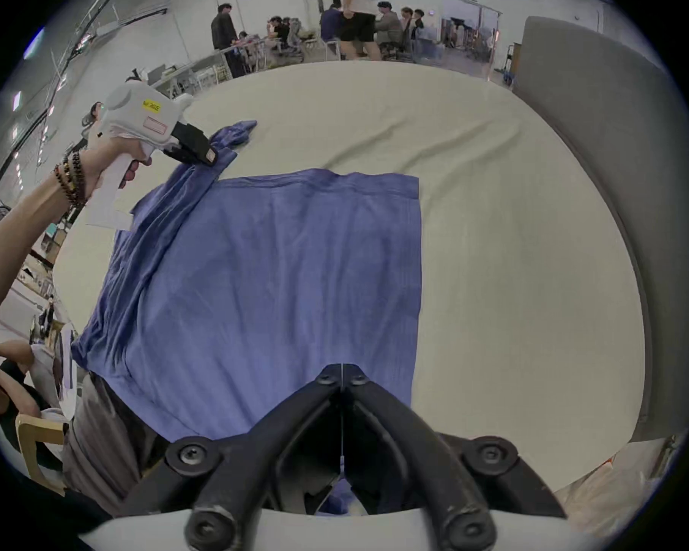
Input: Report the depth value at pixel (302, 246). [m]
Output: Maybe 0.233 m.
Input: Is pixel (442, 295) nearer to the point the photo was taken from than pixel (239, 164)? Return a boolean.
Output: true
Input: How far off is pixel (255, 92) from whoever took this picture? [m]
Output: Approximately 0.569 m.
